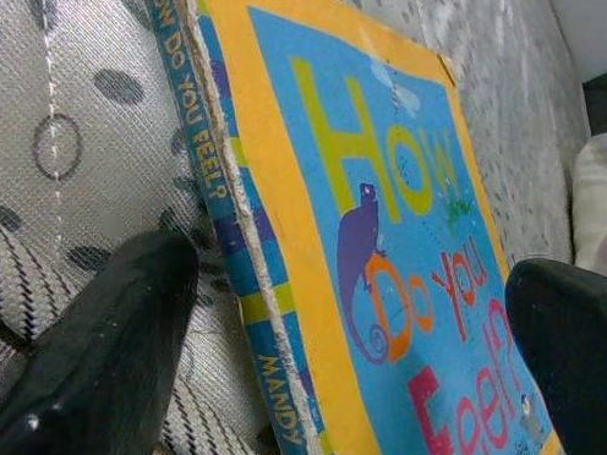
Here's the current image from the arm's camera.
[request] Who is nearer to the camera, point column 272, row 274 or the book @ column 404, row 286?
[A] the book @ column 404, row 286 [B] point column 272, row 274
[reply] B
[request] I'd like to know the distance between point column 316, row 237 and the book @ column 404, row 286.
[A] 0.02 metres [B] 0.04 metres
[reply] B
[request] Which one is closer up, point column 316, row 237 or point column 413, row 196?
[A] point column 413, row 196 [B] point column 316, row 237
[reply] B
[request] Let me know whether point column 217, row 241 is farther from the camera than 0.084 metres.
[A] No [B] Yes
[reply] B
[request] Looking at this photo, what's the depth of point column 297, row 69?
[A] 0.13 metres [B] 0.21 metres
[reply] A
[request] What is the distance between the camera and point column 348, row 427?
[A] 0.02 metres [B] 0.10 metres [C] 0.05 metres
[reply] B
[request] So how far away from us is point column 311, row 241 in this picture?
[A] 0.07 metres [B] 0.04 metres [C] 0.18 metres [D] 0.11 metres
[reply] D
